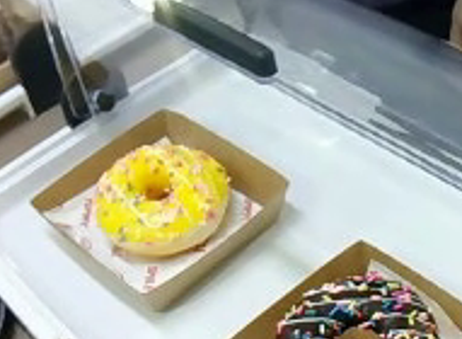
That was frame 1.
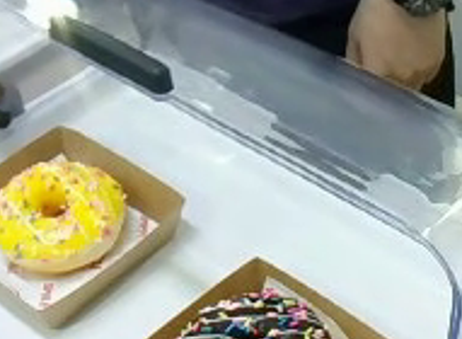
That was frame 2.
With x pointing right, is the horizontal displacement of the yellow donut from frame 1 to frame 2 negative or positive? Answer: negative
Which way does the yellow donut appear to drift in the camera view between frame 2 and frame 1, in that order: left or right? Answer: right
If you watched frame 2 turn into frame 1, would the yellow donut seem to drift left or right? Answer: right
